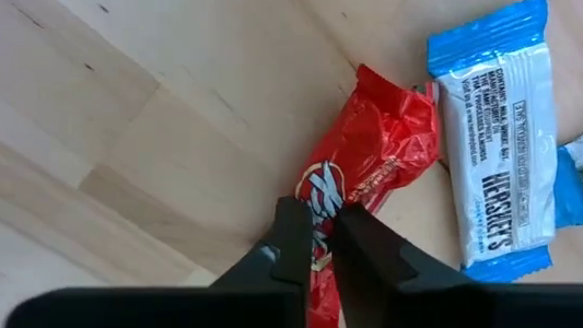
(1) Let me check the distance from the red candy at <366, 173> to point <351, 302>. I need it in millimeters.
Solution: approx 31 mm
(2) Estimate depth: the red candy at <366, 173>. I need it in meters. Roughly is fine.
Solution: The camera is 0.09 m from the red candy at <366, 173>.
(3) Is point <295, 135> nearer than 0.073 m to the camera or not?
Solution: no
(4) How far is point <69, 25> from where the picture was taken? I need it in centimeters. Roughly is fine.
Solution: Around 9 cm.
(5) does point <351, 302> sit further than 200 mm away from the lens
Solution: no
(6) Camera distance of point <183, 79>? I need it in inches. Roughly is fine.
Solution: Maybe 4 in.
